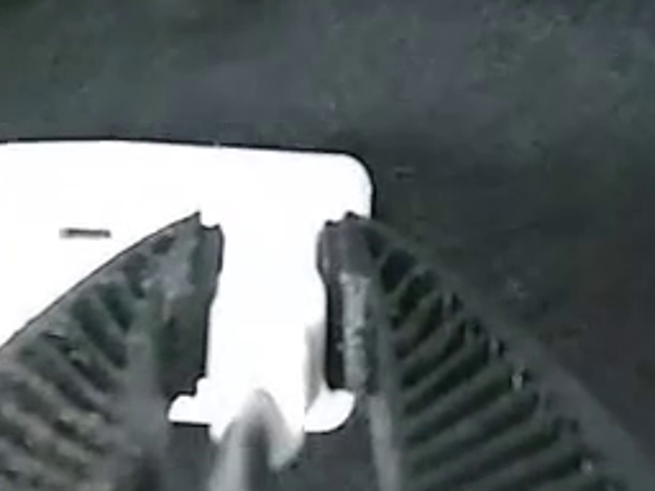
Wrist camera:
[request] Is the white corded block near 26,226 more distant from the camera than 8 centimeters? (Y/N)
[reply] Y
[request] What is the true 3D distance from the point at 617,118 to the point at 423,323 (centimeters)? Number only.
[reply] 4.1
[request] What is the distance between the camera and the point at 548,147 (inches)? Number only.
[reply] 5.4
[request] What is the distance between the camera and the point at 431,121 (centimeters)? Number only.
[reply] 13.9
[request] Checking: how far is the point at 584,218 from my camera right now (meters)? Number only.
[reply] 0.140
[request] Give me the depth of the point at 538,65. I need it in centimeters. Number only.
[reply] 13.4
